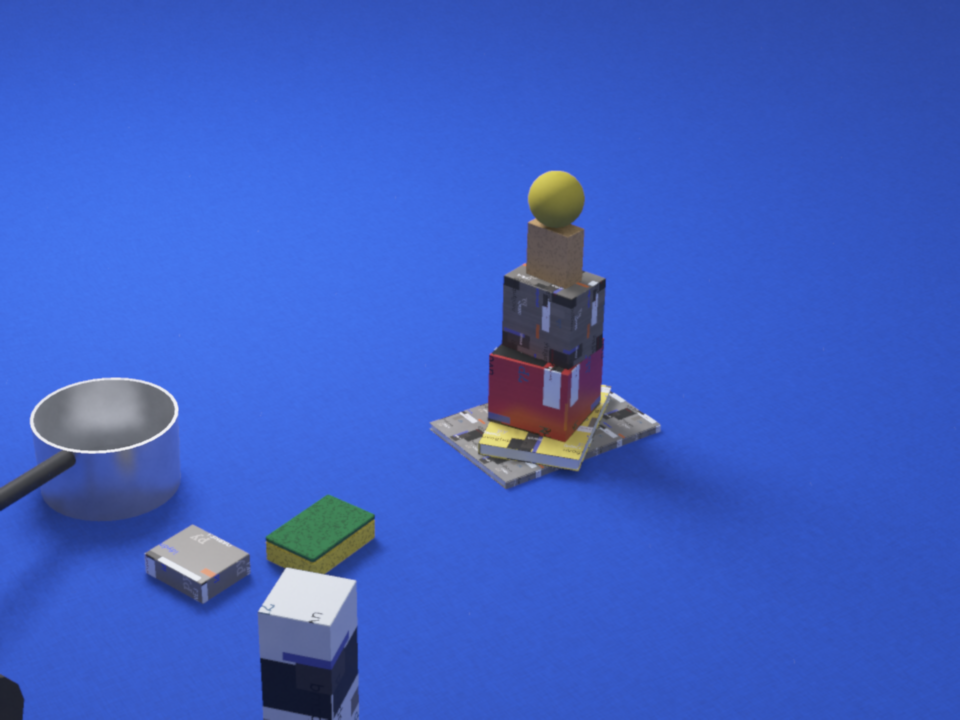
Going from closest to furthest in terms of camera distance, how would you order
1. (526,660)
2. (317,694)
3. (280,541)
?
1. (317,694)
2. (526,660)
3. (280,541)

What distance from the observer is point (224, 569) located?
1971mm

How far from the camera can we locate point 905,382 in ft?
7.907

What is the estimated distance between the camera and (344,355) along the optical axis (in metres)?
2.448

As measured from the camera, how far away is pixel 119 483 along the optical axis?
2.073 m

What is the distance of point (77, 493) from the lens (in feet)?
6.818

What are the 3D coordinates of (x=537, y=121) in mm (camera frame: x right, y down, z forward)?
(102, -422, 3200)

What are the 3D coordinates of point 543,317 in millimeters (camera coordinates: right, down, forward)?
(76, -51, 2165)

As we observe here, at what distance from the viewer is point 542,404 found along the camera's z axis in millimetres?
2201

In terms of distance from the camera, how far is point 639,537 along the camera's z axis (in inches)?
82.08

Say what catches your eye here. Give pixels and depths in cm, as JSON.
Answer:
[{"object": "box", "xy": [197, 563], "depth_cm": 197.9}]

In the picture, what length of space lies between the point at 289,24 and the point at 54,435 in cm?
164.8

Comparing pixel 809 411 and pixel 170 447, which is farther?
pixel 809 411

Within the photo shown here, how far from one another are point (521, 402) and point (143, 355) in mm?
554

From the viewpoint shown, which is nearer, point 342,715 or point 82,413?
point 342,715

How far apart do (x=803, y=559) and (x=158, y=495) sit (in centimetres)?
74.8

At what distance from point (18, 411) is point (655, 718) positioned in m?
0.956

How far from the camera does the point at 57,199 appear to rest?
2874 mm
